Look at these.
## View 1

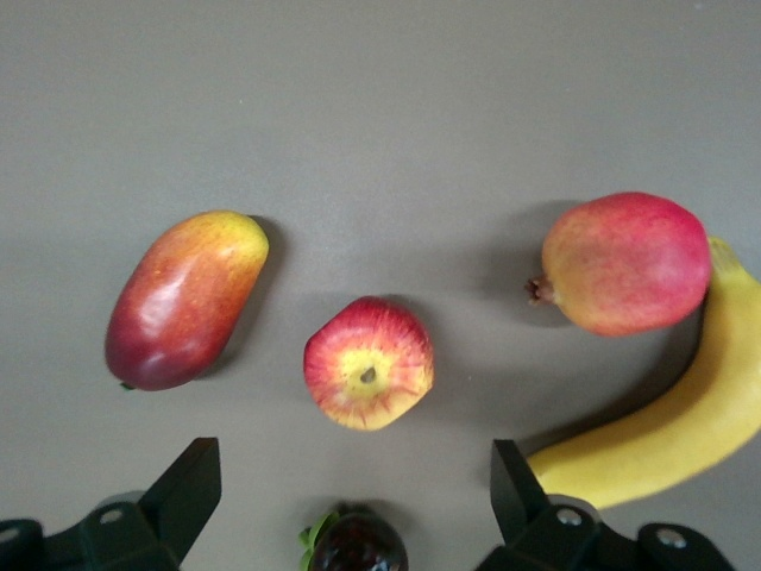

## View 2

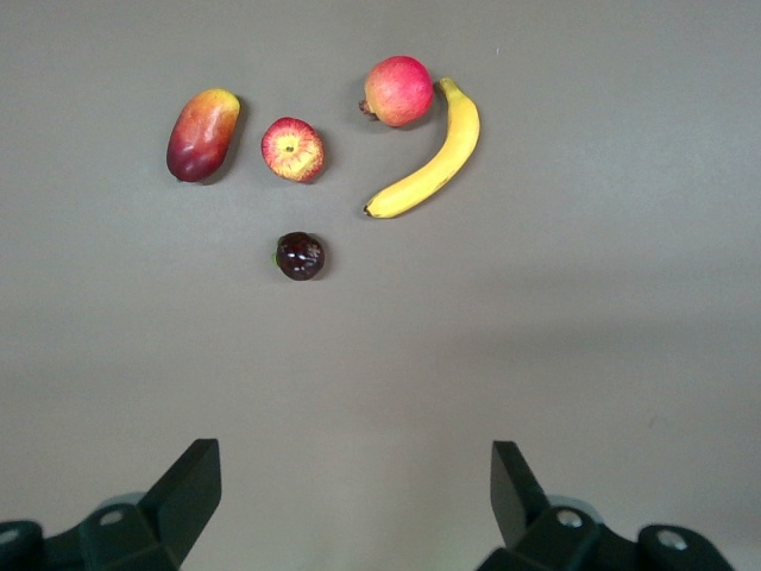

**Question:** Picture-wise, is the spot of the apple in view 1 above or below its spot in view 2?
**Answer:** Below.

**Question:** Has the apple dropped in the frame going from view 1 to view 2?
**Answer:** No.

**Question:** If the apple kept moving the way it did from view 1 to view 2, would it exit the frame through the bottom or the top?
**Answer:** The top.

